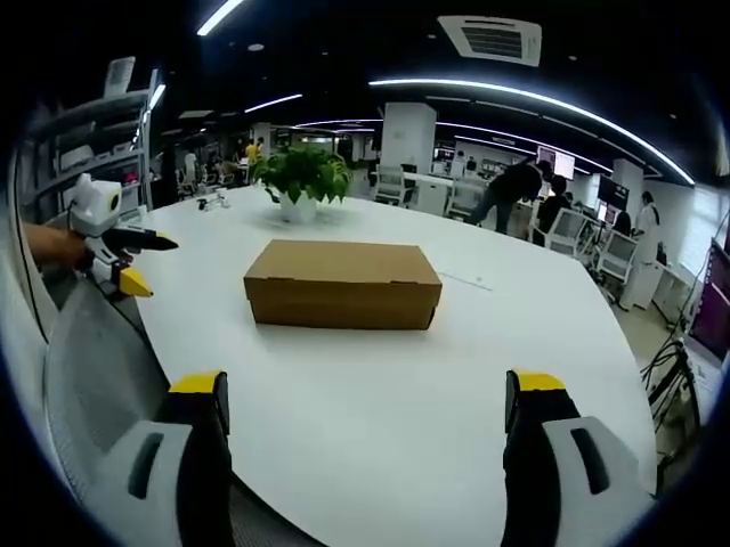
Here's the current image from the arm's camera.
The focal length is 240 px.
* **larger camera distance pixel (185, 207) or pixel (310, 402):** pixel (185, 207)
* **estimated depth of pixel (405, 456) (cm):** 19.4
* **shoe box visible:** yes
